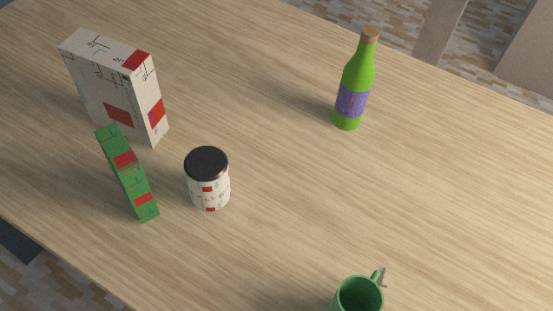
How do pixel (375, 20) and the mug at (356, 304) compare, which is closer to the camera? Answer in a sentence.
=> Weighing pixel (375, 20) against the mug at (356, 304) for camera distance, the nearer is the mug at (356, 304).
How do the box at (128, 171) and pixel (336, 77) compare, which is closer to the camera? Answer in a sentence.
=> Weighing the box at (128, 171) against pixel (336, 77) for camera distance, the nearer is the box at (128, 171).
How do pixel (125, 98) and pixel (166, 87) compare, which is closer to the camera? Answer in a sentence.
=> Weighing pixel (125, 98) against pixel (166, 87) for camera distance, the nearer is pixel (125, 98).
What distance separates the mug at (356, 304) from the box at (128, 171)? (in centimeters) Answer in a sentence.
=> The actual distance between the mug at (356, 304) and the box at (128, 171) is close to 41.8cm.
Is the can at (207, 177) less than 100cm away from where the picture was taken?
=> Yes.
